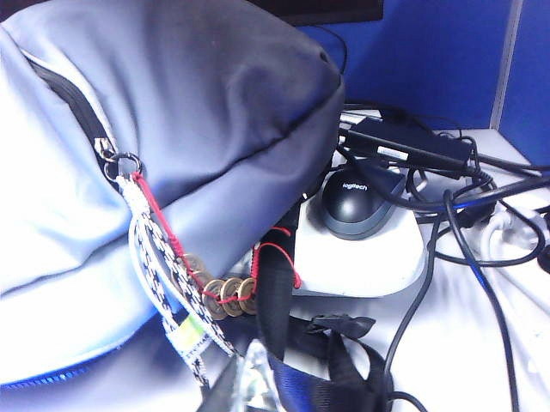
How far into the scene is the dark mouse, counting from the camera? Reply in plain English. The estimated depth of the dark mouse from the camera is 32.0 cm.
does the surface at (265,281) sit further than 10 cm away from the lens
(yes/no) Yes.
